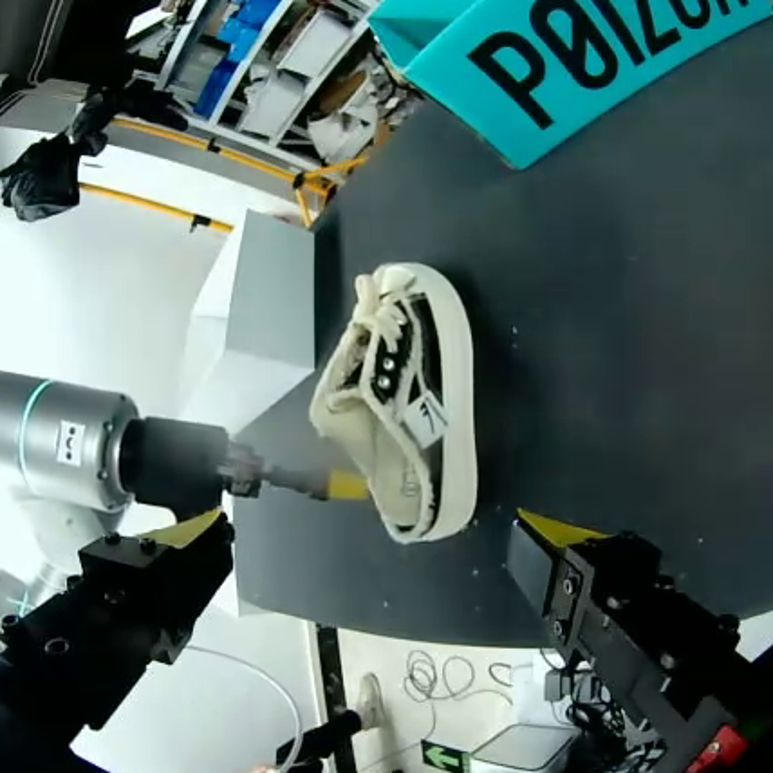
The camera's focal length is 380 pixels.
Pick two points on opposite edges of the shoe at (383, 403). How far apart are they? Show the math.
True size ≈ 13.7 cm
Opposite edges: (311, 406), (472, 401)
Size in the image = √((472 - 311)² + (406 - 401)²) = 161 px
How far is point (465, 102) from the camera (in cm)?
24.1
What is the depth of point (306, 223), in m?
2.222
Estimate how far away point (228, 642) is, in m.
1.327
